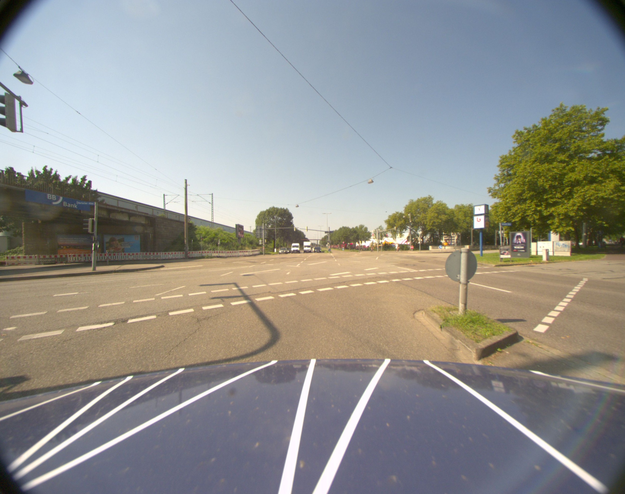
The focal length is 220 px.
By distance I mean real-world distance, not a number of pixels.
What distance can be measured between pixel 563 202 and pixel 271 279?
33046 millimetres

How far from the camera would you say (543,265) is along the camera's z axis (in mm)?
15339

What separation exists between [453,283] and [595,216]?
4414 centimetres

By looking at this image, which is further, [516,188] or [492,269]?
[516,188]

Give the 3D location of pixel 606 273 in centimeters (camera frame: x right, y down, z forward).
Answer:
(1491, 120, 1118)

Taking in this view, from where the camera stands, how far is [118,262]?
27.1 meters

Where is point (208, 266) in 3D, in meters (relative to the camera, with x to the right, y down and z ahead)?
(-8.77, 1.38, 18.26)

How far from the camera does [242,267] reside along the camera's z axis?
1651cm

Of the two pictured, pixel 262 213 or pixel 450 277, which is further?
pixel 262 213

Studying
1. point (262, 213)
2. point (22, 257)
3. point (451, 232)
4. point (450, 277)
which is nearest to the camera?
point (450, 277)

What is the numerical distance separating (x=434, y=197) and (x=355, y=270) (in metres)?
68.1

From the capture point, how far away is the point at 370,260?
831 inches

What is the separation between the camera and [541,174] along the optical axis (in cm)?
2473

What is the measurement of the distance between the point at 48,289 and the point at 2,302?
2.39 meters

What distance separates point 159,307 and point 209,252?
3083cm

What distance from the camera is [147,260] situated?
2944cm

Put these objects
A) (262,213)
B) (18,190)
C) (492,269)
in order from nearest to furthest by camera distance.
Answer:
(492,269) < (18,190) < (262,213)

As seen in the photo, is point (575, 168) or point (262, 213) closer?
point (575, 168)

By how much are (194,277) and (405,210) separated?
232ft

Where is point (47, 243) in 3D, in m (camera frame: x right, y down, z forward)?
(-30.61, -0.71, 25.20)

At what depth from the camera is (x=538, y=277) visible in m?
10.9

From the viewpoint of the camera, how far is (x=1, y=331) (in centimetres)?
456

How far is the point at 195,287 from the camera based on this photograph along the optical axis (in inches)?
360
